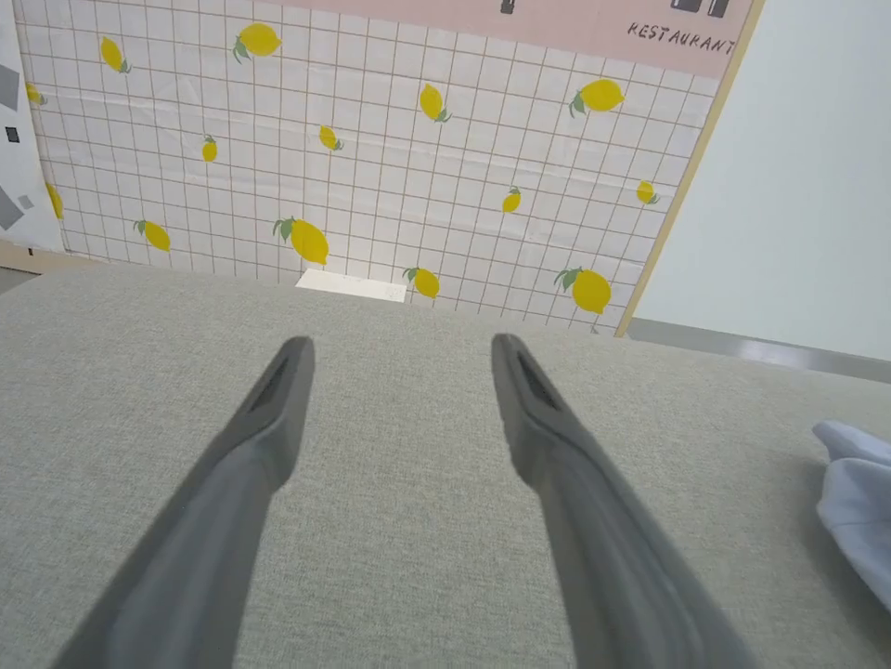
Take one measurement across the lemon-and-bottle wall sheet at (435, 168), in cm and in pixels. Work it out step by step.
True size ≈ 125.3 cm
Endpoints: (33, 108), (670, 203)
Apparent size = √((670 - 33)² + (203 - 108)²) = 644 px
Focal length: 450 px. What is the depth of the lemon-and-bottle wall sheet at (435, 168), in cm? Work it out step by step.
Depth = focal length · true size / apparent size = 450 · 125.3 / 644 = 87.6 cm
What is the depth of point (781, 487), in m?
0.275
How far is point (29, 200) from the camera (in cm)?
98.4
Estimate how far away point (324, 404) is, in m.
0.292
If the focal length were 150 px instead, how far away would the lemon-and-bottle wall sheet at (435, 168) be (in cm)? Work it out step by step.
Depth = focal length · true size / apparent size = 150 · 125.3 / 644 = 29.2 cm
